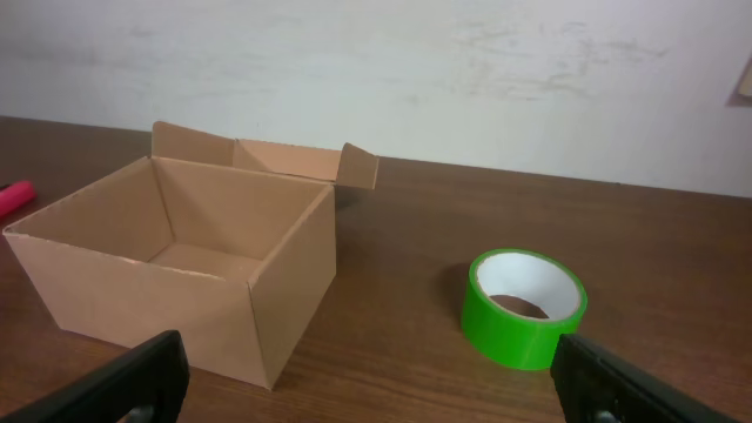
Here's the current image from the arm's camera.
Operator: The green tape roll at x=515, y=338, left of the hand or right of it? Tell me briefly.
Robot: Confirmed: right.
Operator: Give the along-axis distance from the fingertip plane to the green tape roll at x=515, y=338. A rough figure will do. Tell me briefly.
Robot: Around 14 cm forward.
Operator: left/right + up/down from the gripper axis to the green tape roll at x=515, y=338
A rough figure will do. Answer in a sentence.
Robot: It's 10 cm right and 13 cm down in the gripper's frame.
